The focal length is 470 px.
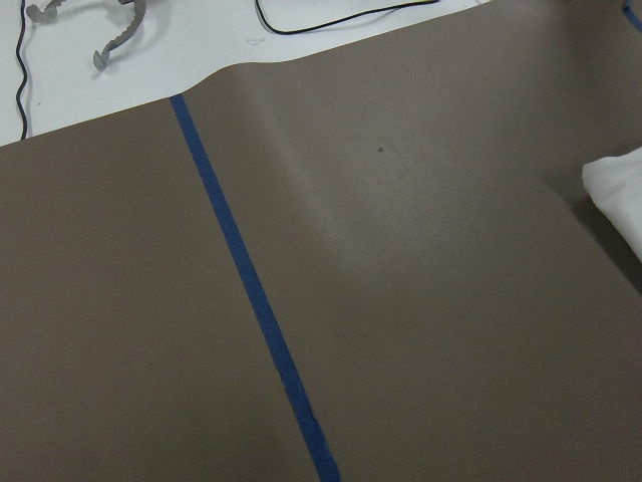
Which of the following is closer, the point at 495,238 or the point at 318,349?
the point at 318,349

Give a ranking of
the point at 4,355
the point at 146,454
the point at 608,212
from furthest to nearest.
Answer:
the point at 608,212 → the point at 4,355 → the point at 146,454

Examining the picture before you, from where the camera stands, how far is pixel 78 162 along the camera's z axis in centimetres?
33.3

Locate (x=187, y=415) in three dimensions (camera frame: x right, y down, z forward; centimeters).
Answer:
(-7.1, 9.1, 24.7)

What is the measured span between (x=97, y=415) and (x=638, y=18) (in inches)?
20.70

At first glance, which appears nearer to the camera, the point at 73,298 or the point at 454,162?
the point at 73,298

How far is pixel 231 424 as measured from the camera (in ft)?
0.80

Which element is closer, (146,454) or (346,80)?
(146,454)

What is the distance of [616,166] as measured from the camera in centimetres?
30.0

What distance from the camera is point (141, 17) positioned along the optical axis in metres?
0.57

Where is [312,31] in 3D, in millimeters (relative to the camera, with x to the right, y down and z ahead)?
(-11, -261, 574)

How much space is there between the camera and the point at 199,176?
32.7 centimetres

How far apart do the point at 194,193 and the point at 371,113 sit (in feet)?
0.48

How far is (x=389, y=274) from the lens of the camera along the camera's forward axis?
28.8cm

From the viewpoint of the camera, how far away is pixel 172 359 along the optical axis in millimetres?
262

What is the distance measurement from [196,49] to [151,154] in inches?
10.92

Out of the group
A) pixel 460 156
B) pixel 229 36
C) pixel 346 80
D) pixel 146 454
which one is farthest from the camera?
pixel 229 36

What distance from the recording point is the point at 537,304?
0.912 ft

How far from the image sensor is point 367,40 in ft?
1.32

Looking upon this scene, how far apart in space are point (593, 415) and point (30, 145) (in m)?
0.40

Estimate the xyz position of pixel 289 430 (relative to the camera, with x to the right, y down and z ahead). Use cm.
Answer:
(-1.7, 9.7, 24.3)

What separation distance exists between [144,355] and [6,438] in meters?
0.08

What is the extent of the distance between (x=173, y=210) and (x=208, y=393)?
0.12 m
